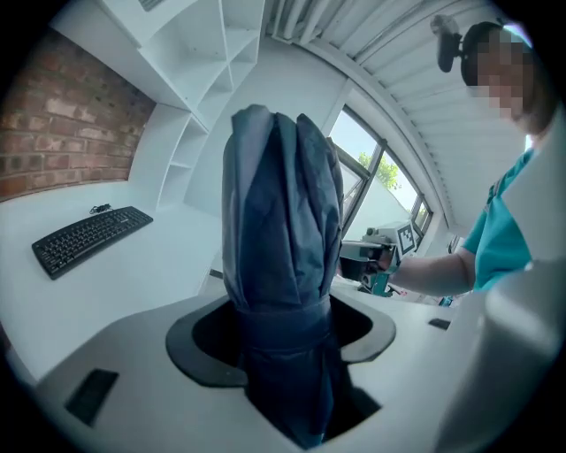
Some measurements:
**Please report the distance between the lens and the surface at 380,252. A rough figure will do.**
Around 0.23 m.

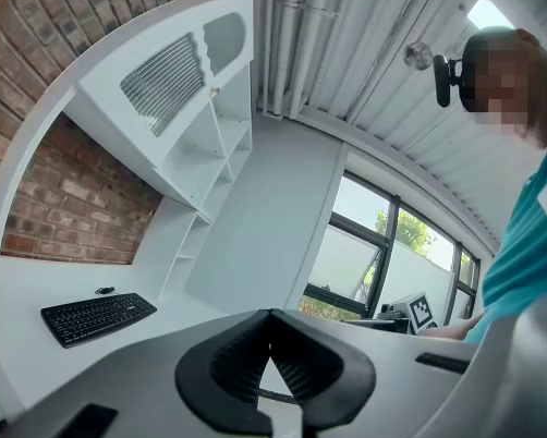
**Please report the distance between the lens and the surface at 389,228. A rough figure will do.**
Around 1.89 m.

